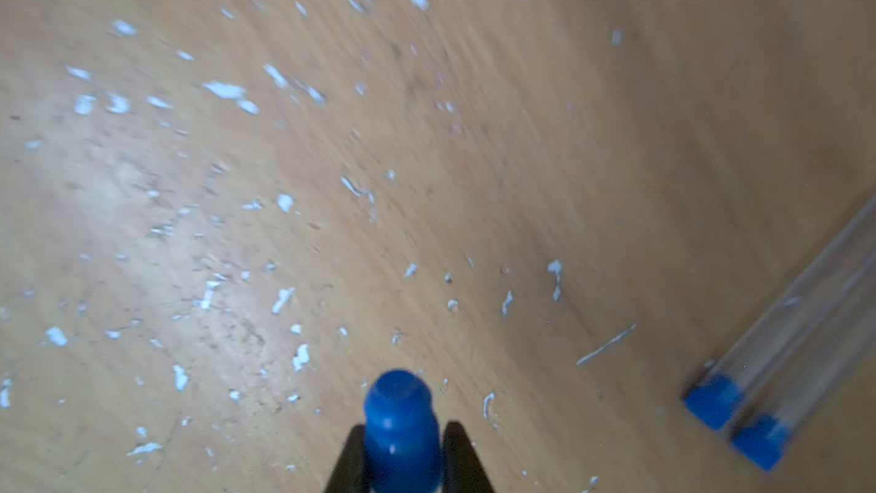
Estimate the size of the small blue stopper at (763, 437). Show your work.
True span: about 2.1 cm
Edge pixels: (748, 457), (777, 421)
Span in pixels = sqrt((777 - 748)^2 + (457 - 421)^2) = 46 px
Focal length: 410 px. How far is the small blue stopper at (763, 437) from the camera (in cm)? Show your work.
Distance = focal length * true span / span in pixels = 410 * 2.1 / 46 = 18.7 cm
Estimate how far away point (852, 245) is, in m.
0.185
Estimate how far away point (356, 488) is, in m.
0.073
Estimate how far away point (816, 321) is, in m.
0.187
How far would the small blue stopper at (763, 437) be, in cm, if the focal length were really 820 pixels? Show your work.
Distance = focal length * true span / span in pixels = 820 * 2.1 / 46 = 37.4 cm
